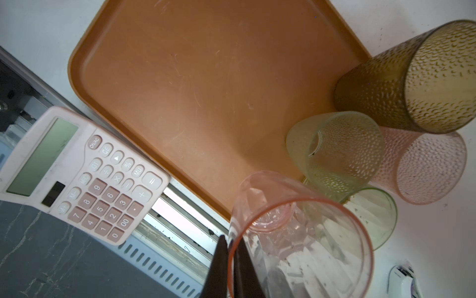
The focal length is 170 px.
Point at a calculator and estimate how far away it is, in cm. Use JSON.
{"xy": [72, 172], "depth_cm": 19.6}
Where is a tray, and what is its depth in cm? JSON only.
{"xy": [202, 77], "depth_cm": 20.8}
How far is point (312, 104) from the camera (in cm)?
22.1
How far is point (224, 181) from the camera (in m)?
0.235
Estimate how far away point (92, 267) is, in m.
0.248
